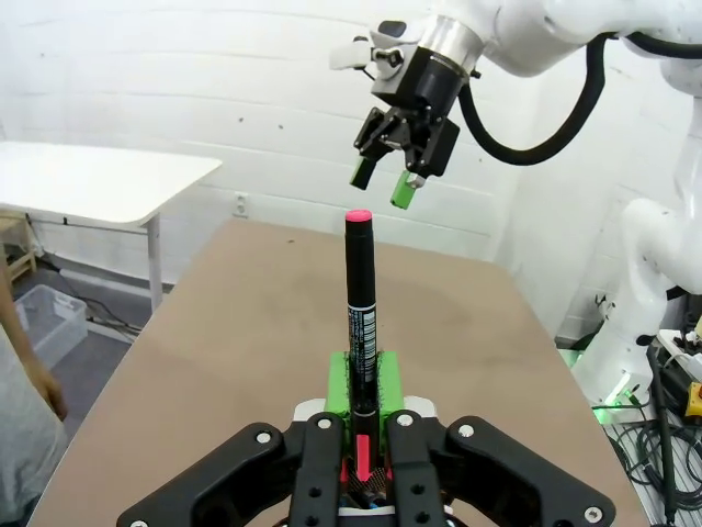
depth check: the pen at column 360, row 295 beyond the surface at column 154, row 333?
No.
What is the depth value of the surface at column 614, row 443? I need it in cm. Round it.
Depth: 55 cm.
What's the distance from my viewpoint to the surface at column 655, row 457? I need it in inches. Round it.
About 20 in from the camera.
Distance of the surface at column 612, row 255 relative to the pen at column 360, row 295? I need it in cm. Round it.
Somewhere around 212 cm.
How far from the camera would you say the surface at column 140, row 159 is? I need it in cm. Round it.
108 cm.
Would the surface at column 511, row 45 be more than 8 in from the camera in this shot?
Yes.
